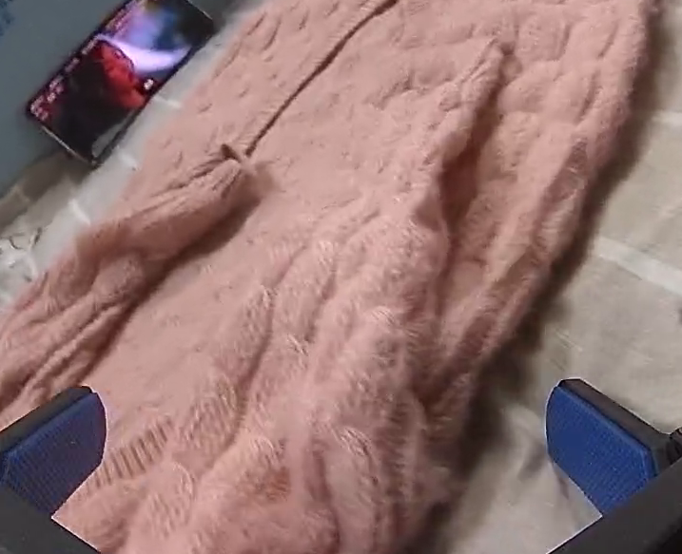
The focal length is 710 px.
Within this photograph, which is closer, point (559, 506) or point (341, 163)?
point (559, 506)

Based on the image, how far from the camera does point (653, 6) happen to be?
0.205 metres

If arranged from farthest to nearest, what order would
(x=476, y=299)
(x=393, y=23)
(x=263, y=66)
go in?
1. (x=263, y=66)
2. (x=393, y=23)
3. (x=476, y=299)

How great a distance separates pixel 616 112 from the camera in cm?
17.9

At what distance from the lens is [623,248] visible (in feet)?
0.531

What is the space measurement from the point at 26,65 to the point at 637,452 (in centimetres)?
52.3

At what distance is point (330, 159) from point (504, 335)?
13.5 centimetres

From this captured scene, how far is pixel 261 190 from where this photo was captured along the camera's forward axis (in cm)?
29.4

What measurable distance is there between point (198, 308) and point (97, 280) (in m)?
0.062

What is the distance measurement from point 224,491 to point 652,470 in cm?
9.9

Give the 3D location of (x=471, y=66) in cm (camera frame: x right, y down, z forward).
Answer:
(4.5, -7.2, 23.4)

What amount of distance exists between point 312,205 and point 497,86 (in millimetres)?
80

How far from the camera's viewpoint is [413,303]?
16.5 centimetres

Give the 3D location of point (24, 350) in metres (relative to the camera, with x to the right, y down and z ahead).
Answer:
(-0.136, 0.033, 0.284)

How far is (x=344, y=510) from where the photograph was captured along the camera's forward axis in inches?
5.65

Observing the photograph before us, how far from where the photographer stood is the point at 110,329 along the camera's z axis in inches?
11.18

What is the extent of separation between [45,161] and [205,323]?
0.334 metres

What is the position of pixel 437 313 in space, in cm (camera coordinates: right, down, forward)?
(2.2, 0.9, 16.5)

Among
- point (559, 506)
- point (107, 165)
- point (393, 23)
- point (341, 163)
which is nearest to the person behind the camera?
point (559, 506)

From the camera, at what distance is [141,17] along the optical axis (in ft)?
1.748

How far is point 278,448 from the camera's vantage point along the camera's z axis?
0.161 m

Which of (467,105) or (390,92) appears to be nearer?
(467,105)

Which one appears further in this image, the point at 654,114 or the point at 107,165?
the point at 107,165
